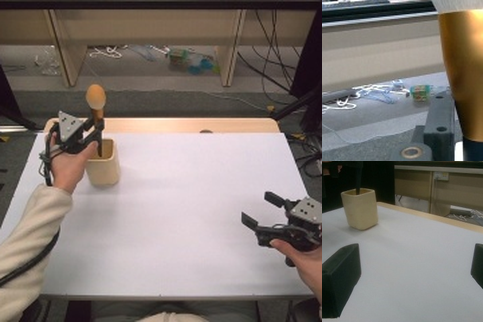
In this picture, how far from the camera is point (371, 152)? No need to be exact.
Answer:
The camera is separated from point (371, 152) by 1.5 m.
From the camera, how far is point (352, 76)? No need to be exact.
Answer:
Point (352, 76) is at a depth of 1.5 m.
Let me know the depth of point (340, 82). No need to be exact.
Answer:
The distance from the camera to point (340, 82) is 1.5 m.
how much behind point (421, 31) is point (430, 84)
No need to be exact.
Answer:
The depth of point (430, 84) exceeds that of point (421, 31) by 0.6 m.
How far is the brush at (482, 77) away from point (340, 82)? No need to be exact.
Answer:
The direct distance between the brush at (482, 77) and point (340, 82) works out to 1.5 m.
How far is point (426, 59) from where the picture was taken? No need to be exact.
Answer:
The z-distance from the camera to point (426, 59) is 1.6 m.
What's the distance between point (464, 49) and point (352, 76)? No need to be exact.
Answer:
The straight-line distance between point (464, 49) and point (352, 76) is 1.5 m.
